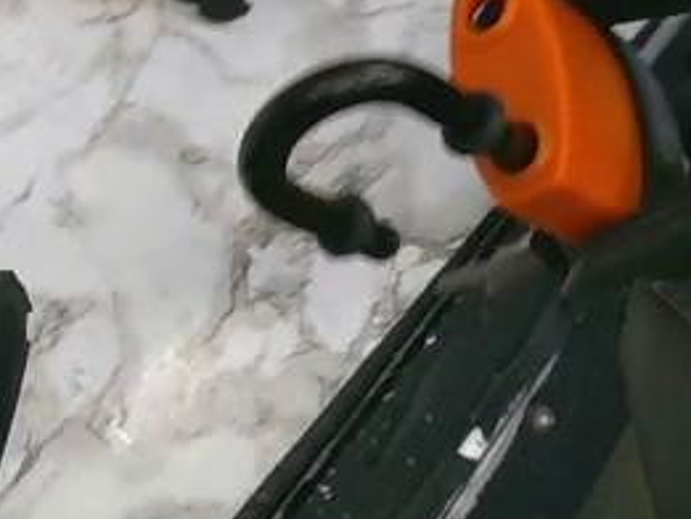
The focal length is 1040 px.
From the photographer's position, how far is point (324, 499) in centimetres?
47.0

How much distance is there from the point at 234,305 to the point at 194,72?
10.6 centimetres

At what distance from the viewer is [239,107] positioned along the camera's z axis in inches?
18.55

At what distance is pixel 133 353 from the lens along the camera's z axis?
43.4 centimetres

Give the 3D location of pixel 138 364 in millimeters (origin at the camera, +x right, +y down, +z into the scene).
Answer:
(-85, 42, 434)

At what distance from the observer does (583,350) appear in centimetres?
54.6

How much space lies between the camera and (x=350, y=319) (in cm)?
48.6

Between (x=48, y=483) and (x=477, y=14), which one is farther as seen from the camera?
(x=48, y=483)

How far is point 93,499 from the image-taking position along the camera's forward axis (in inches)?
16.51

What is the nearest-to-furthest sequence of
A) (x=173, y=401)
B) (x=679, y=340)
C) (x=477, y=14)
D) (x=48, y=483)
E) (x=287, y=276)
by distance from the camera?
(x=679, y=340)
(x=477, y=14)
(x=48, y=483)
(x=173, y=401)
(x=287, y=276)

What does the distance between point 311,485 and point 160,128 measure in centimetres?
17.0

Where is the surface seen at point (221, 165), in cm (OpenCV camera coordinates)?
(-5.5, -4.2, 46.3)

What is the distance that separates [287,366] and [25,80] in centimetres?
16.6

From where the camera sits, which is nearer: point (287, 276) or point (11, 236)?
point (11, 236)

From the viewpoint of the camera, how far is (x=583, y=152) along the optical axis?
0.512 ft

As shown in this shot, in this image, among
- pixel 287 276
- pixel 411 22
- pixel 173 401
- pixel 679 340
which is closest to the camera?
pixel 679 340

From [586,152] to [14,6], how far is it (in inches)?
13.15

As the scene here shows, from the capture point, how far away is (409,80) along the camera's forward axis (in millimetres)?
141

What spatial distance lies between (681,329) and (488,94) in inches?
1.79

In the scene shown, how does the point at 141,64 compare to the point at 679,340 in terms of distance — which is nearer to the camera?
the point at 679,340

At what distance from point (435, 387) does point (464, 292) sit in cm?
5.0

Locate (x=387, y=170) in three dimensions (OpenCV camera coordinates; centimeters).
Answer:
(2.1, -4.4, 50.7)

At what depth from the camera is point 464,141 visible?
0.149m
